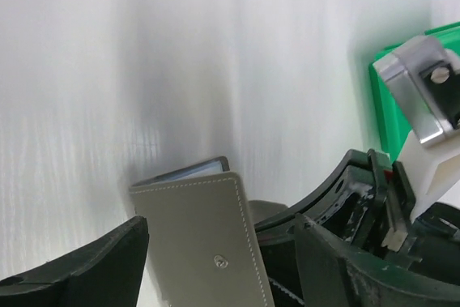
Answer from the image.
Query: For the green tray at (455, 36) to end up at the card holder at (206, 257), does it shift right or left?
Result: Left.
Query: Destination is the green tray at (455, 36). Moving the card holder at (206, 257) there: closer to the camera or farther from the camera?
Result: Farther.
